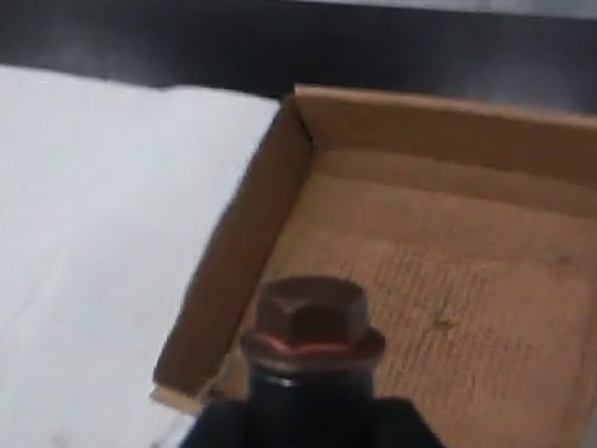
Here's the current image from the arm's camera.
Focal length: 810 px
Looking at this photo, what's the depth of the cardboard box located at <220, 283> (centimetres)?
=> 35.5 centimetres.
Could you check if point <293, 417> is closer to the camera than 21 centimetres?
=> Yes.
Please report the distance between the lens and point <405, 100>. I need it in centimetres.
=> 35.1 centimetres.
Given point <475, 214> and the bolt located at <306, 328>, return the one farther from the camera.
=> Point <475, 214>.
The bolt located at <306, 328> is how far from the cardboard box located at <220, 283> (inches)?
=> 10.0 inches.
